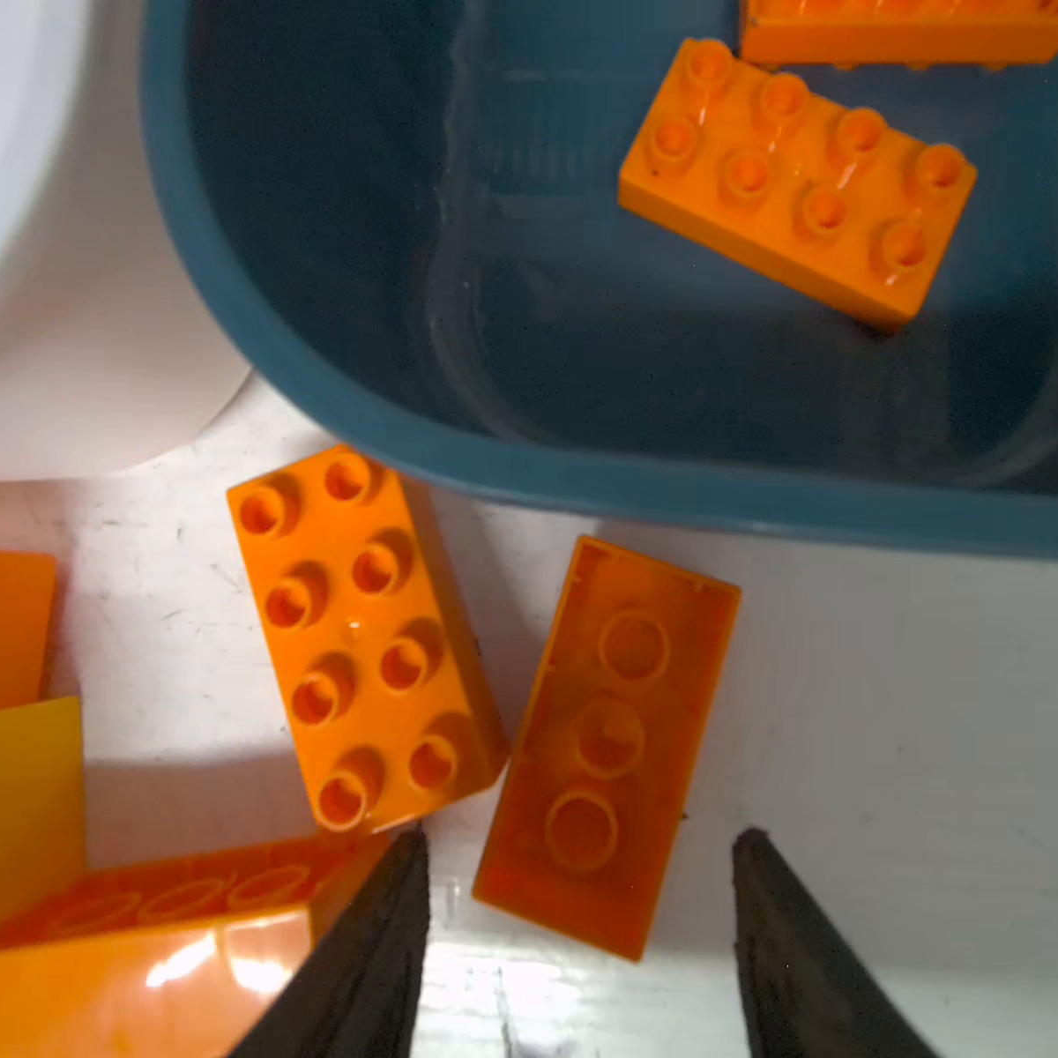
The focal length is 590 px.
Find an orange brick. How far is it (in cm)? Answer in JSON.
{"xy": [639, 637], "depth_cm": 10.8}
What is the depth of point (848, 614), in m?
0.120
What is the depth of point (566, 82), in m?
0.130
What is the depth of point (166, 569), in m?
0.128
